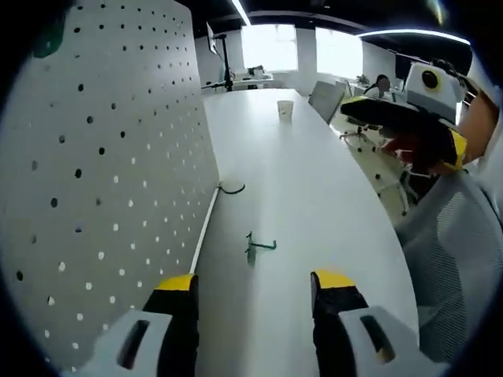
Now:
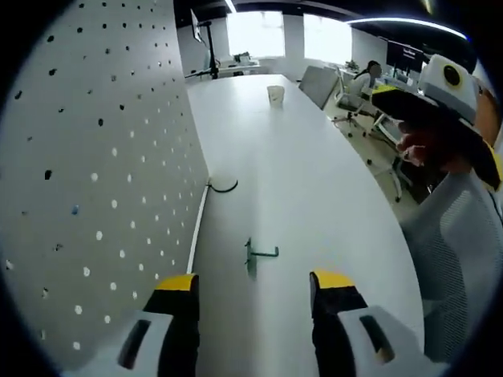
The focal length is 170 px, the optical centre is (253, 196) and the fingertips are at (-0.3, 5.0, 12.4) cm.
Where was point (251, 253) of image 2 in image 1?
[251, 244]
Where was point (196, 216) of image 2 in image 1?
[205, 212]
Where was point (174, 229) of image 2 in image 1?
[180, 231]
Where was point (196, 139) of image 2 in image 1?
[210, 145]
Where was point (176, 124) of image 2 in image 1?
[194, 132]
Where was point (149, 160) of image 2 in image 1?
[162, 169]
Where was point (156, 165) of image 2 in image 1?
[170, 172]
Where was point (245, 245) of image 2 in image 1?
[247, 237]
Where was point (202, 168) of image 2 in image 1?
[214, 172]
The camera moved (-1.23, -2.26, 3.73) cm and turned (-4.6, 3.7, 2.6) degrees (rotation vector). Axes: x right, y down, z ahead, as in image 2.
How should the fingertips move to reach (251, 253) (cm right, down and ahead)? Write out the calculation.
Match in image 1: (251, 244)
Lens distortion: small
With the camera's turn undone = (251, 244) rotated by (4.6, -3.7, -2.6) degrees = (242, 230)
Parallax in y = 230 - 253 = -23 px
Pixels from centre = 230 - 196 = 34 px
Depth = (focal length * move down - pixels from centre * move ahead) / parallax = (170 * (-2.26) - 34 * 3.73) / (-23) = (-384.2 - 126.82) / (-23) = -511.02 / (-23) = 22.2 cm
Right of the camera: about -0.3 cm
Down from the camera: about 7.9 cm
From the fingertips = (right, down, depth) - fingertips = (-0.3, 7.9, 22.2) - (-0.3, 5.0, 12.4) = (0.0, 2.9, 9.8) cm
Between the fingers? no
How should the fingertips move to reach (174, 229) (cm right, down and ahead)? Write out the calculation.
Match in image 1: (180, 231)
Lens distortion: small
With the camera's turn undone = (180, 231) rotated by (4.6, -3.7, -2.6) degrees = (169, 221)
Parallax in y = 221 - 229 = -8 px, too small to triangulate
Depth by eye: about 18.0 cm
Right of the camera: about -9.1 cm
Down from the camera: about 3.8 cm
From the fingertips = (right, down, depth) - fingertips = (-9.1, 3.8, 18.0) - (-0.3, 5.0, 12.4) = (-8.8, -1.2, 5.6) cm
Between the fingers? no
